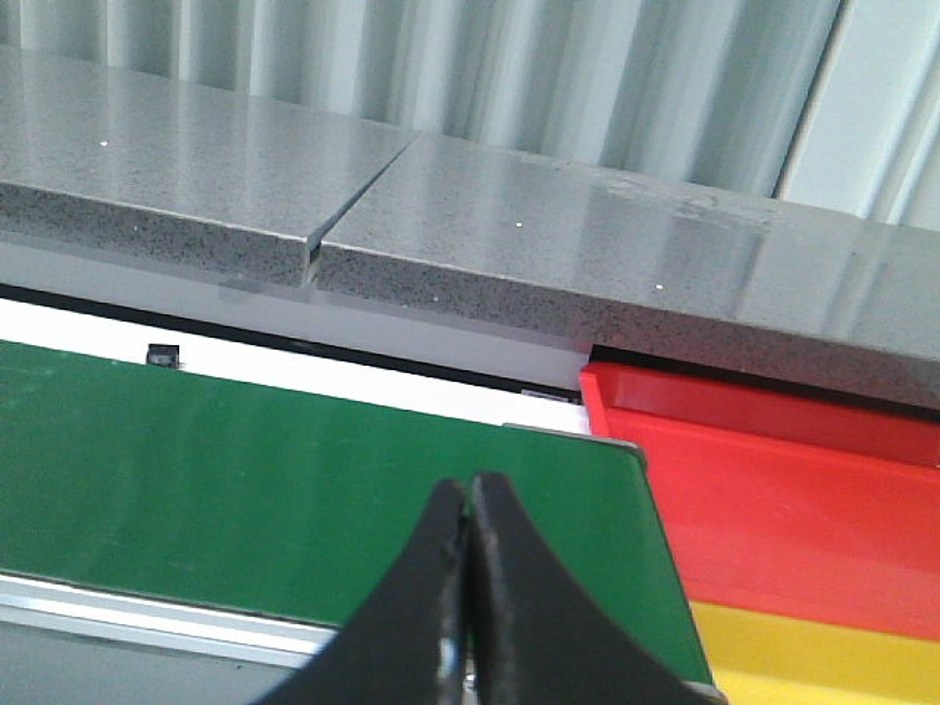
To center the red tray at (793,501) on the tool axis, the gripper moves 217 mm right and 208 mm down.
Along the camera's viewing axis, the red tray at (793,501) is 494 mm out.
